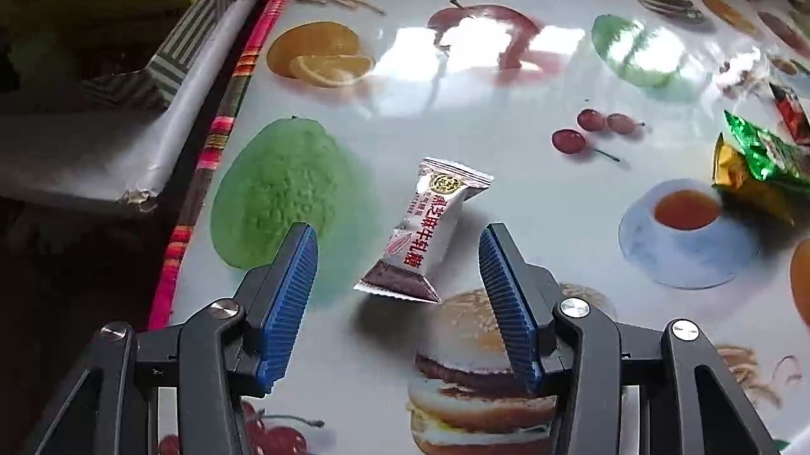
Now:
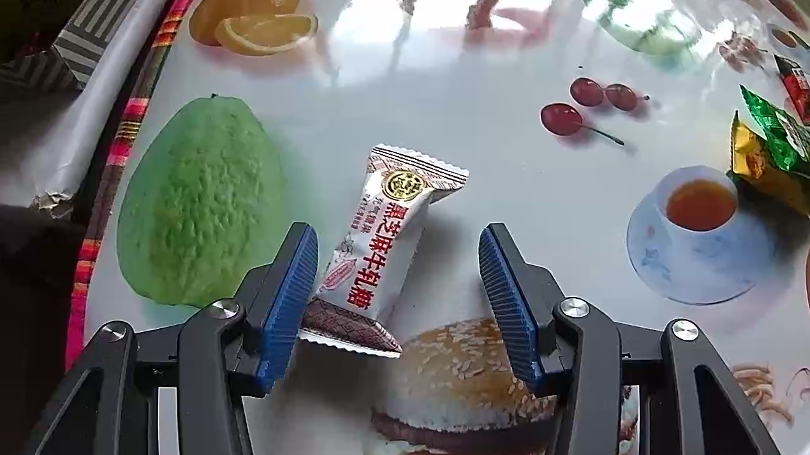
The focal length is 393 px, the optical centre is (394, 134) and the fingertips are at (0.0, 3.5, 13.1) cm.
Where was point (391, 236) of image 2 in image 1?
[436, 217]
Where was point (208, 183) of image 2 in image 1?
[292, 183]
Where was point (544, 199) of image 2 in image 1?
[551, 201]
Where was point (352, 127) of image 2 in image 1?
[405, 143]
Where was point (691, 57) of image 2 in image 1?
[684, 89]
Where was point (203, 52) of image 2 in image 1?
[280, 82]
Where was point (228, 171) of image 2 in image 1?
[307, 174]
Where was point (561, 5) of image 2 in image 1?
[573, 48]
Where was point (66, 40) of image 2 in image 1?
[157, 64]
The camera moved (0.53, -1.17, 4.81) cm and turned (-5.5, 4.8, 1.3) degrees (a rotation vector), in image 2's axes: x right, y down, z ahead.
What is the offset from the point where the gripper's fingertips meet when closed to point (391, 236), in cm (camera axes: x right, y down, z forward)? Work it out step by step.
Same point in image 1: (436, 217)
Lens distortion: small
Without the rotation = (436, 217) rotated by (5.5, -4.8, -1.3) degrees = (404, 177)
Disparity in y = 177 - 236 = -59 px
Pixels from centre = 177 - 134 = 43 px
Depth = (focal length · move down - pixels from centre · move ahead) / disparity = (393 · (-1.17) - 43 · 4.81) / (-59) = (-459.81 - 206.83) / (-59) = -666.64 / (-59) = 11.3 cm
Right of the camera = (x - centre x) · depth / focal length = (391 - 394) · 11.3 / 393 = -0.1 cm
Down from the camera = (y - centre y) · depth / focal length = (236 - 134) · 11.3 / 393 = 2.9 cm
From the fingertips = (right, down, depth) - fingertips = (-0.1, 2.9, 11.3) - (0.0, 3.5, 13.1) = (-0.1, -0.6, -1.8) cm
Between the fingers? yes
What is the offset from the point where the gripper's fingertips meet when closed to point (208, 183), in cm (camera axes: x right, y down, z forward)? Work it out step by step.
Same point in image 1: (292, 183)
Lens distortion: too large to triangulate
Depth ≈ 13.9 cm
Right of the camera ≈ -7.2 cm
Down from the camera ≈ 1.9 cm
From the fingertips = (right, down, depth) - fingertips = (-7.2, 1.9, 13.9) - (0.0, 3.5, 13.1) = (-7.2, -1.6, 0.8) cm
Between the fingers? no
